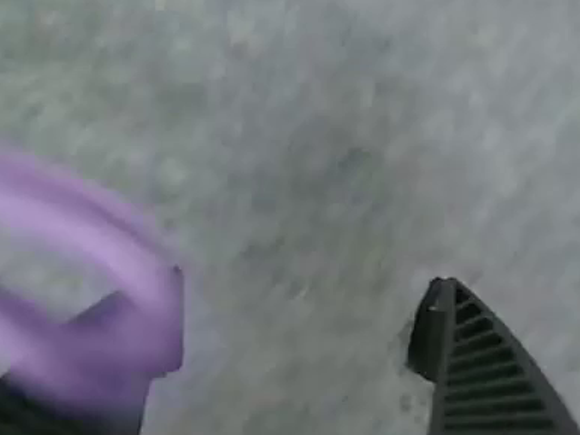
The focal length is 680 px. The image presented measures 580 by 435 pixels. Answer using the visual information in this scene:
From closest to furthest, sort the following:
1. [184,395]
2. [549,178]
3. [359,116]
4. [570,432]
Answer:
[570,432] → [184,395] → [359,116] → [549,178]

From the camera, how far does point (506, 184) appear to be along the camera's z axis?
33.5 centimetres

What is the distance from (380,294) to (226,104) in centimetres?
10.5

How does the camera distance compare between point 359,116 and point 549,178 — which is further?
point 549,178

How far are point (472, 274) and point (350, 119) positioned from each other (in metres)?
0.090

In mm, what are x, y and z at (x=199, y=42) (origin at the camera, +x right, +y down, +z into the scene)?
(-39, -75, 286)

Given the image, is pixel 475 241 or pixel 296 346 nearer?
pixel 296 346

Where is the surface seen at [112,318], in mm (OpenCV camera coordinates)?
(-29, 16, 109)

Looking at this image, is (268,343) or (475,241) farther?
(475,241)

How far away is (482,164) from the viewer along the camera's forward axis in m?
0.332

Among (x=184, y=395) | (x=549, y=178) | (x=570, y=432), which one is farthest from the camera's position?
(x=549, y=178)

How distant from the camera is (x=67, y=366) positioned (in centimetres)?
9.7

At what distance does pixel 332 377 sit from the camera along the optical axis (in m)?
0.285

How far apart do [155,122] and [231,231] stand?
2.14 inches

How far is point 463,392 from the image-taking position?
0.328 feet

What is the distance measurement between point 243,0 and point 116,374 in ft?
0.759

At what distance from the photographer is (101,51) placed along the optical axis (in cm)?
26.9

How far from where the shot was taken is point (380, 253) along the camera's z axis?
0.303 meters

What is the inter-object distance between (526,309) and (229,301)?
5.66 inches

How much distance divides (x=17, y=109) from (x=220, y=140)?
82mm

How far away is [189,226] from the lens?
0.272 metres

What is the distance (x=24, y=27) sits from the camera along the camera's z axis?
259 mm

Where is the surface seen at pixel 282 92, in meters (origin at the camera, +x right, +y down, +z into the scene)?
(-0.003, -0.055, 0.298)
